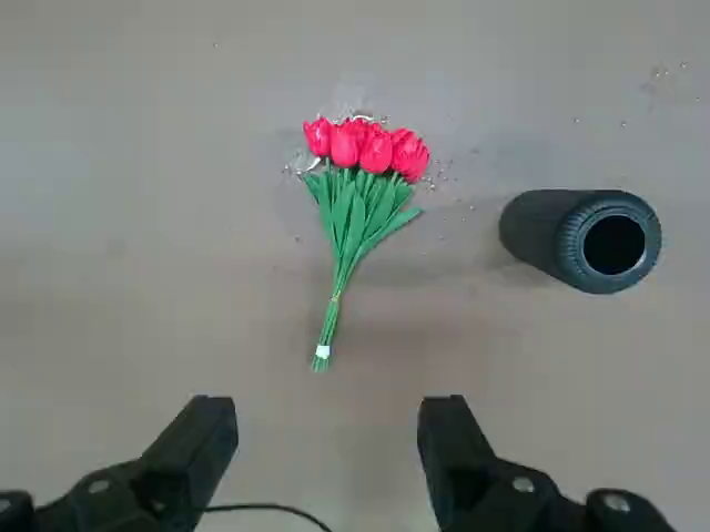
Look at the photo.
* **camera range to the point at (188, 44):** 21 inches
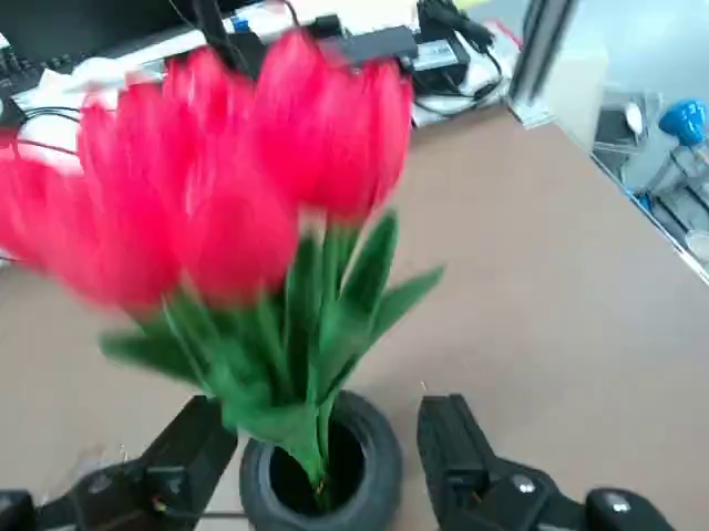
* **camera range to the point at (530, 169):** 23 inches
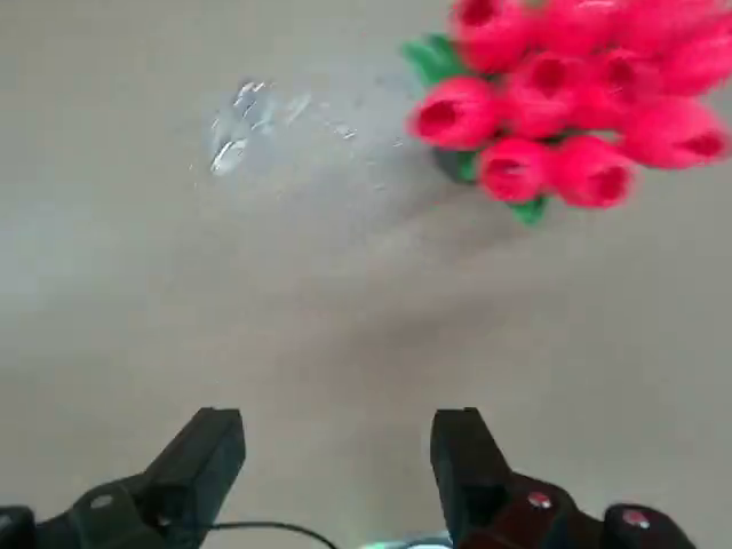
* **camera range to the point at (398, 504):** 24 inches
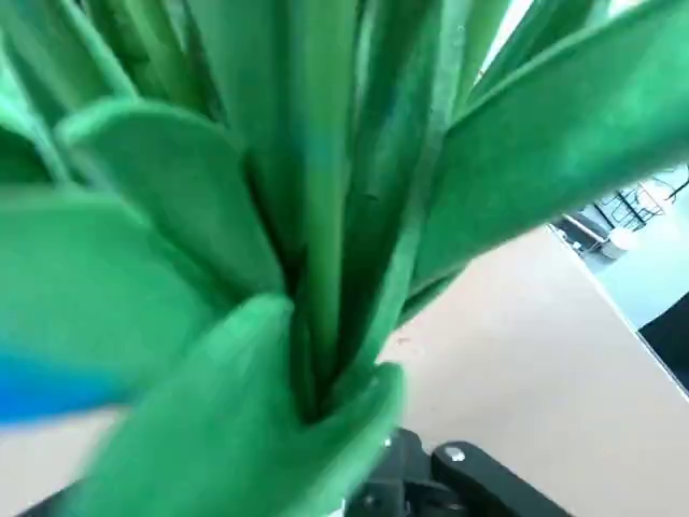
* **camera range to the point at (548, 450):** 23 inches
